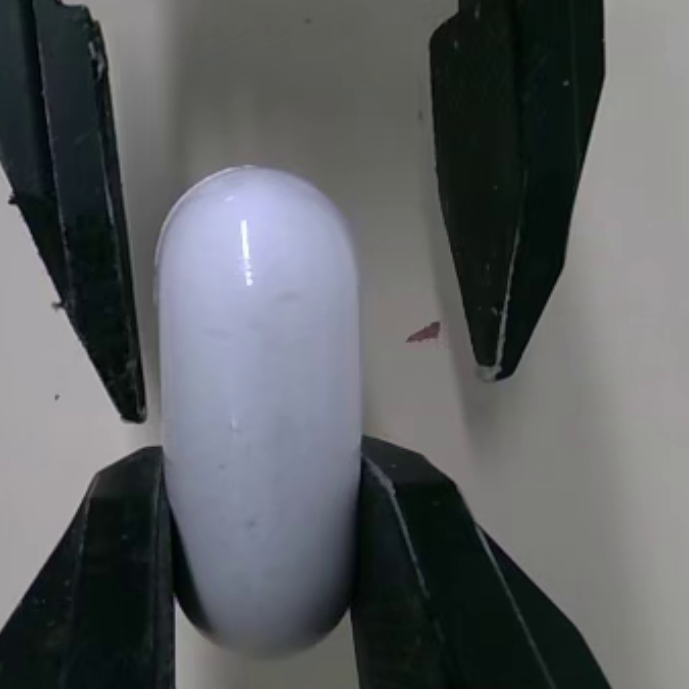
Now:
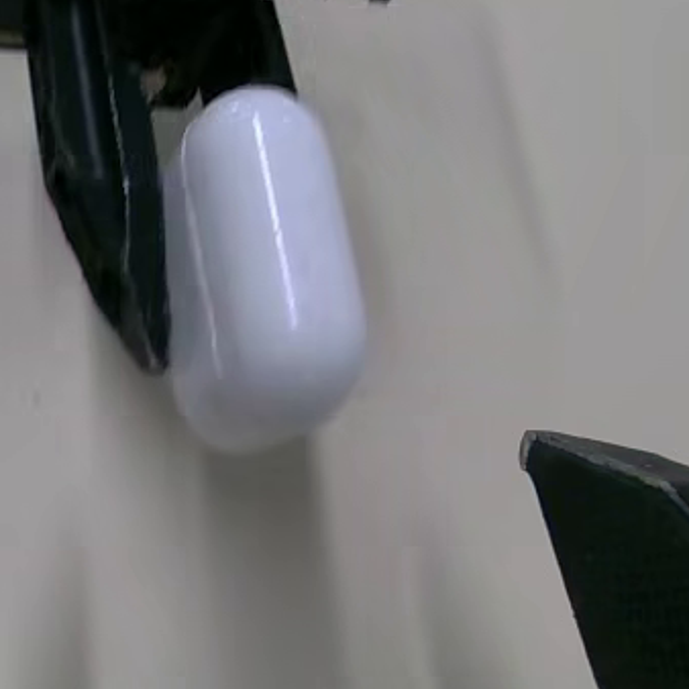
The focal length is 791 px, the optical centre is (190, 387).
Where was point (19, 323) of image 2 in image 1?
[22, 319]
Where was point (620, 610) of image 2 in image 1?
on the gripper
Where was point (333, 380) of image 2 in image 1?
moved
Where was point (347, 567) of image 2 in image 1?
hidden
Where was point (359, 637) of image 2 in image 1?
out of view
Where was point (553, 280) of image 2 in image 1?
out of view
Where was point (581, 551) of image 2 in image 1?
on the gripper
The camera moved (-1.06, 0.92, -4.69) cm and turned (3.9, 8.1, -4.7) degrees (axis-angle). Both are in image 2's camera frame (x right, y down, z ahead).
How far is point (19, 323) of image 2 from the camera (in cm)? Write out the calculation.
In image 1: (22, 319)
Lens distortion: small
With the camera's turn undone = (22, 319) rotated by (-3.9, -8.1, 4.7) degrees = (-94, 353)
Shift in x = -94 - 19 = -113 px
Pixels from centre = -94 - 190 = -284 px
Depth = (focal length * move right - pixels from centre * move ahead) / shift = (791 * (-1.06) - (-284) * (-4.69)) / (-113) = (-838.46 - 1331.96) / (-113) = -2170.42 / (-113) = 19.2 cm
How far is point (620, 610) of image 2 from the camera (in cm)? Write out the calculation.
In image 1: it moves with the camera, so can't triangulate
Depth by eye ≈ 8.1 cm
